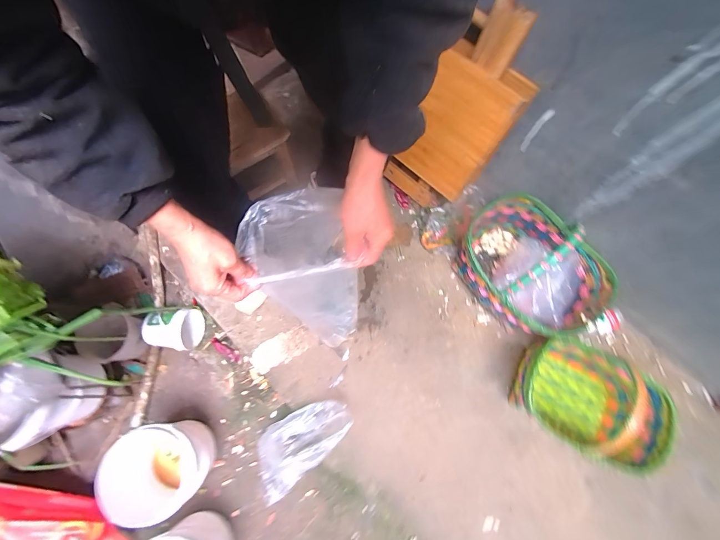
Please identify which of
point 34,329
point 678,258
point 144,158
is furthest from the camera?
point 678,258

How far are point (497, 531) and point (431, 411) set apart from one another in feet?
1.072

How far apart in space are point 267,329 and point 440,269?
0.587 metres

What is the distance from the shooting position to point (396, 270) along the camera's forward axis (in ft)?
3.421

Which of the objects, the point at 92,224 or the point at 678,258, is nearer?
the point at 678,258

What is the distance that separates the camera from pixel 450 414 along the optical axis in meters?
0.920

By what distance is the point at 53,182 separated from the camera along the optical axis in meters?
0.310

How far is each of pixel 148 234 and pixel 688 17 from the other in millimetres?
1317

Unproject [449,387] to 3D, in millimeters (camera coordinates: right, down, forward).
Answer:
(263, 348, 944)

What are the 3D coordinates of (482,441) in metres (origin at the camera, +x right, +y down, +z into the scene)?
(0.344, 0.480, 0.895)

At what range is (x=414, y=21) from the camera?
0.979 ft

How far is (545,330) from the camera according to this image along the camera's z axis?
2.640 feet

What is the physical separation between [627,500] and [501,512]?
0.397 metres

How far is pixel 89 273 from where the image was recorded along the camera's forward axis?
38.56 inches

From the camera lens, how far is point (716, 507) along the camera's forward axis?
0.853 metres

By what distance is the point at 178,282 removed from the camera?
3.486ft

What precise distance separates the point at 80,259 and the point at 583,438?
4.940ft

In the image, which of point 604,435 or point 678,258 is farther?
point 604,435

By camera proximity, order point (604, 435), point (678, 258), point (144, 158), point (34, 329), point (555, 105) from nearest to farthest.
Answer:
point (144, 158) < point (34, 329) < point (555, 105) < point (678, 258) < point (604, 435)

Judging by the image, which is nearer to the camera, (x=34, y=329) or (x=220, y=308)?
(x=34, y=329)

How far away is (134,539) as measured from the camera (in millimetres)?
847

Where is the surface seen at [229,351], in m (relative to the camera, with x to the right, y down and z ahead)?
(-0.413, 0.257, 1.010)

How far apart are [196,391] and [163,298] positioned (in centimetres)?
31.6
